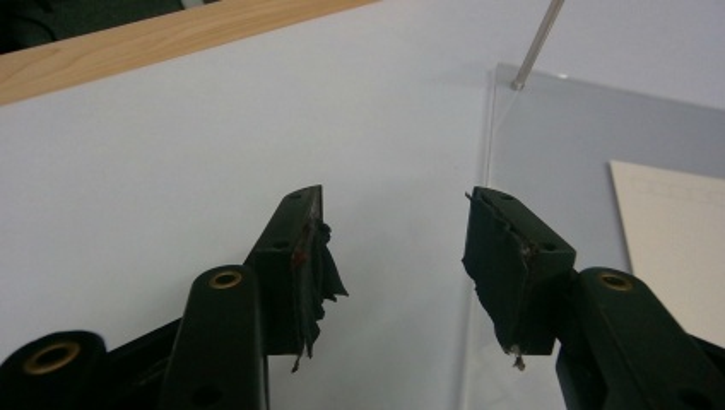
Figure out whether the surface at [260, 36] or the thin metal pin @ [537, 41] is nearer the camera.

thin metal pin @ [537, 41]

From where the camera stands, is the surface at [45, 40] or the surface at [628, 204] closer?

surface at [628, 204]

Along the viewing direction, how far away is the surface at [522, 127]? I need it in cm. Just the number.

22.3

which is deeper the surface at [101, 270] or the surface at [493, 23]

surface at [493, 23]

What distance separates the surface at [45, 40] from the thin metal pin @ [537, 41]? I need it in cm. Just the number.

158.7

From the camera, how far is the surface at [365, 233]? I need it in cm. Just the number.

17.9

Estimate, in the real 3D scene, the distance from the surface at [522, 127] to the surface at [260, 36]. I need it in cm. Just the number.

18.4

Straight-line distance, the surface at [628, 204] to the surface at [365, 233]? I need it in cm. Just the number.

14.2

